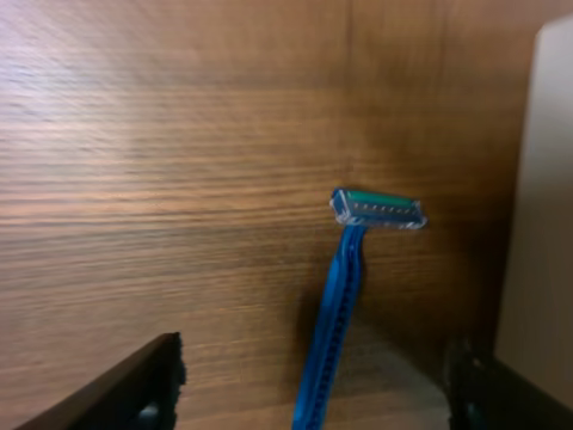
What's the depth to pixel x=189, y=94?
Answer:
The camera is 13.8cm from pixel x=189, y=94.
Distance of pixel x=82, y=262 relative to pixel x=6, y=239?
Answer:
Looks like 2.6cm.
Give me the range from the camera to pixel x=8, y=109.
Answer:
Looks like 13.5cm.
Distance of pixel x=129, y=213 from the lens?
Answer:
Depth: 14.6cm.
